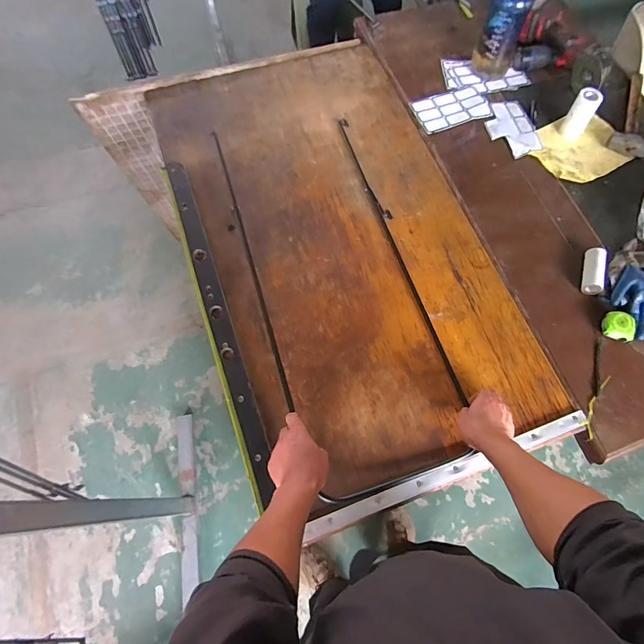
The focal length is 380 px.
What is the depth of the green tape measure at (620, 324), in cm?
78.8
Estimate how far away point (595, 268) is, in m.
0.811
